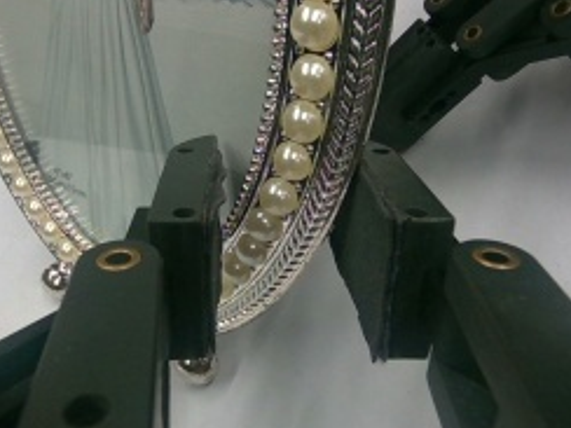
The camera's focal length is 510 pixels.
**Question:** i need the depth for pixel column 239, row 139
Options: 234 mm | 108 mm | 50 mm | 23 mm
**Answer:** 108 mm

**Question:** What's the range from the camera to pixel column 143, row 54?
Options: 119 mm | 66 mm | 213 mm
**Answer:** 119 mm

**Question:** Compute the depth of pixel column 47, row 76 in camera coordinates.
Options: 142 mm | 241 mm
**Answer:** 142 mm

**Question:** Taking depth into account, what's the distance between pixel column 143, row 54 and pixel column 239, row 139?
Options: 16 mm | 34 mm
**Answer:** 34 mm

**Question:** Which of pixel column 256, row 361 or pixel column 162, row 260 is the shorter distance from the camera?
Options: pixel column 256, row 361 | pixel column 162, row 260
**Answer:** pixel column 162, row 260

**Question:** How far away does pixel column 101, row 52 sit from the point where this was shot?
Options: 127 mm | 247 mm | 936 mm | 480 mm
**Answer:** 127 mm

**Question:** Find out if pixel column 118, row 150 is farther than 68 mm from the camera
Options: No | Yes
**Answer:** Yes

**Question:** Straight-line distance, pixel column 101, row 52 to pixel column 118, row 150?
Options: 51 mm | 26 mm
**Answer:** 26 mm

